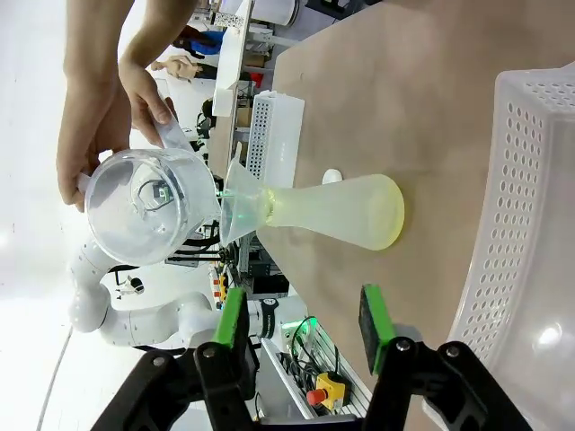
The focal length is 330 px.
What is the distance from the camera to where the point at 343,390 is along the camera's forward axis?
0.72 meters

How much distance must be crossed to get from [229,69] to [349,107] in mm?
1538

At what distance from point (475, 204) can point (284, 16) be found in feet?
11.94

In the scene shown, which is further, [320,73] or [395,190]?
[320,73]

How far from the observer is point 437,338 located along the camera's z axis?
0.33 meters

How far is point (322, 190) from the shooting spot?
38.2cm

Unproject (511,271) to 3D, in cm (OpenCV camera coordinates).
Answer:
(18.7, 4.3, 22.7)

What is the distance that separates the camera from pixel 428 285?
1.164 ft

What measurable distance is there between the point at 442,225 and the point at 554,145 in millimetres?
160

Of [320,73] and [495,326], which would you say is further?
[320,73]

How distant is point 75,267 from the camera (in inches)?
29.43

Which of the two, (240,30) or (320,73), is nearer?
(320,73)

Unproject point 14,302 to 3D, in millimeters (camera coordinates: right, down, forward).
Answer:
(-3591, 1058, 3042)

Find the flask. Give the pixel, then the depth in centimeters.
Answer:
(337, 209), 37.7 centimeters

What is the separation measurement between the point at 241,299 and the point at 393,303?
327 millimetres

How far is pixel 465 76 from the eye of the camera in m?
0.30

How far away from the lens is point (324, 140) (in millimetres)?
621

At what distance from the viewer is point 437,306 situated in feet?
1.11
